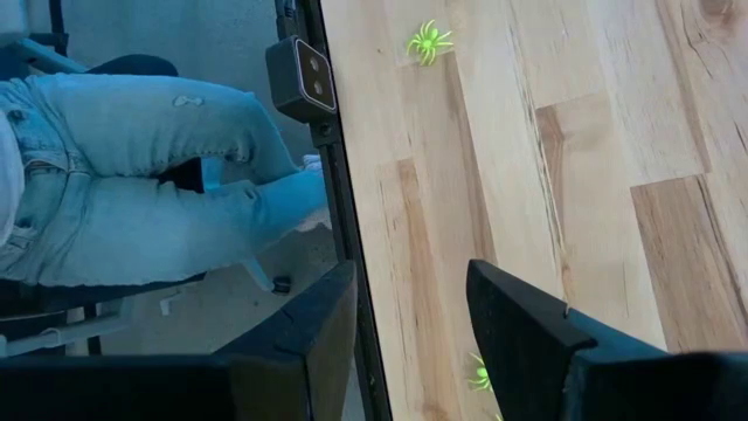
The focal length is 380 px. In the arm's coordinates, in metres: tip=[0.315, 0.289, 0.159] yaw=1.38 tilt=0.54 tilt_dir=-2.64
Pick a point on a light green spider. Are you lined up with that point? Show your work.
Light green spider: pixel (427, 40)
Where the gripper would land: (481, 247)
Offset right in the picture: about -0.037 m
Offset up in the picture: about 0.152 m
Picture right, in the arm's axes = (cos(yaw), sin(yaw)) = (cos(1.38), sin(1.38)) = (0.190, 0.982)
Picture up, in the arm's axes = (-sin(yaw), cos(yaw)) = (-0.982, 0.190)
Move = offset right * picture right + offset up * picture up = -0.037 * (0.190, 0.982) + 0.152 * (-0.982, 0.190) = (-0.156, -0.007) m
New position = tip + move = (0.315, 0.289) + (-0.156, -0.007) = (0.159, 0.282) m
Length of the move = sqrt((-0.156)^2 + (-0.007)^2) = 0.156 m
Lined up (within 0.02 m)? 0.156 >= 0.02, so no
